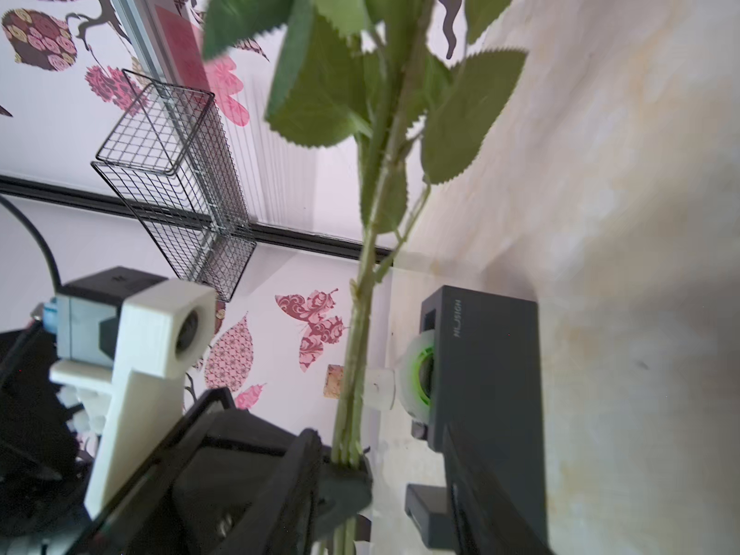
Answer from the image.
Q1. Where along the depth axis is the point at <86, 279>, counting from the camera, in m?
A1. 0.130

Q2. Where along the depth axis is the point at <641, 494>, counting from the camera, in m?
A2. 0.107

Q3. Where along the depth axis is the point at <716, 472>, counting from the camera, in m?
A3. 0.087

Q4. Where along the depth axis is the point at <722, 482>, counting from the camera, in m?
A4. 0.085

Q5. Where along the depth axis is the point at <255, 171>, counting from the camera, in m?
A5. 0.638

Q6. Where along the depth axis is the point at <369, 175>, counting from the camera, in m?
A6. 0.105

